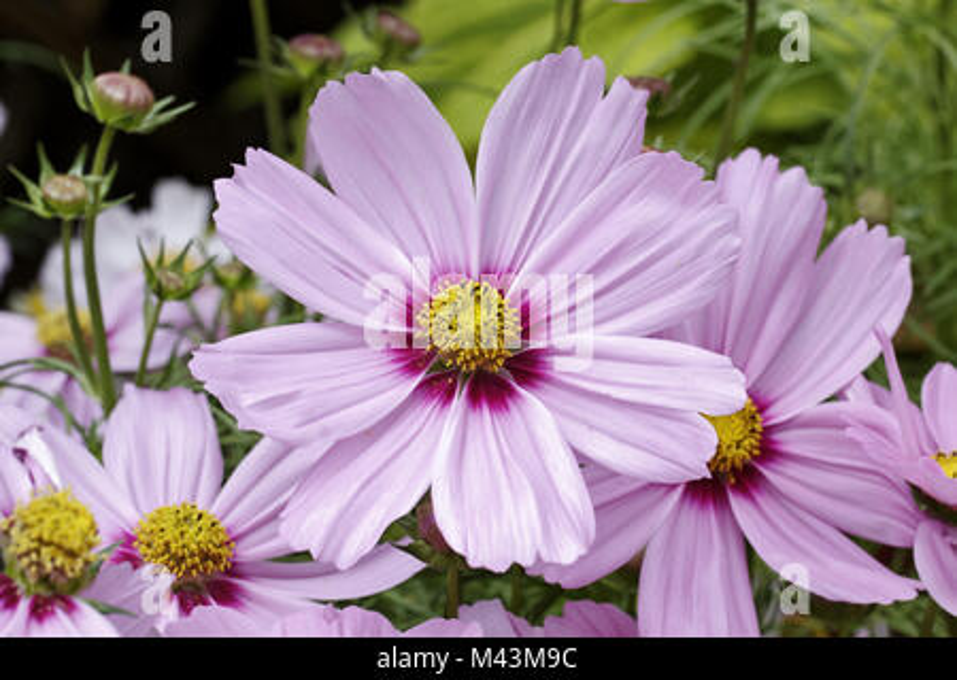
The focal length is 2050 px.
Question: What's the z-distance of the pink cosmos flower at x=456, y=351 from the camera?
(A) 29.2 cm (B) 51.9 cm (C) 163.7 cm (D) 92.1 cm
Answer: A

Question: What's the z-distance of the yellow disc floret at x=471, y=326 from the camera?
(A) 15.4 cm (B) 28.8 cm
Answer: B

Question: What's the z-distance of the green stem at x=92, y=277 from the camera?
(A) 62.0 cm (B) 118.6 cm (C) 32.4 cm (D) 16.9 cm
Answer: C

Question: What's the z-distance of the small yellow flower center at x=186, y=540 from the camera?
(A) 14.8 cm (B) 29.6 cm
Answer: B

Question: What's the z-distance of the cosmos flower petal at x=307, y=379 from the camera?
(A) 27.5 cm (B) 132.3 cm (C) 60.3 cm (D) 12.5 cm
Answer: A

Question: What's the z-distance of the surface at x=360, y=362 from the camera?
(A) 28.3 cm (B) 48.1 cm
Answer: A

